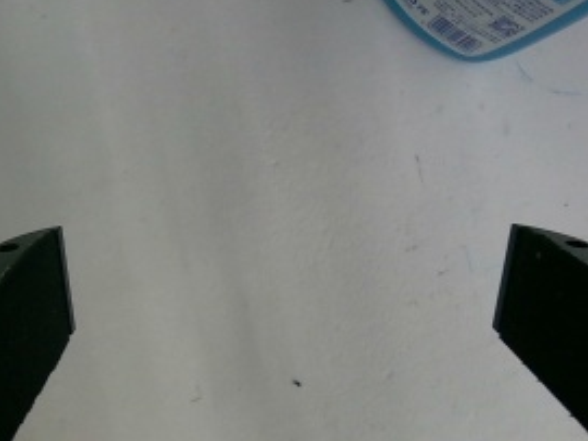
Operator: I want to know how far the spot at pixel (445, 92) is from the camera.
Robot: 24.7 cm
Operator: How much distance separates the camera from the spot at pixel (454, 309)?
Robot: 25.0 cm
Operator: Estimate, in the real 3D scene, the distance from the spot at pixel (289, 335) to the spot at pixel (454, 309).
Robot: 8.5 cm
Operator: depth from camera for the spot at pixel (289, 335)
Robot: 23.3 cm
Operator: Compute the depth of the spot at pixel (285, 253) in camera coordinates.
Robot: 23.2 cm
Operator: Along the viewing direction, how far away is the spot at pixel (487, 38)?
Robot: 21.6 cm
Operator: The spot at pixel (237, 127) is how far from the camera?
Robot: 22.6 cm
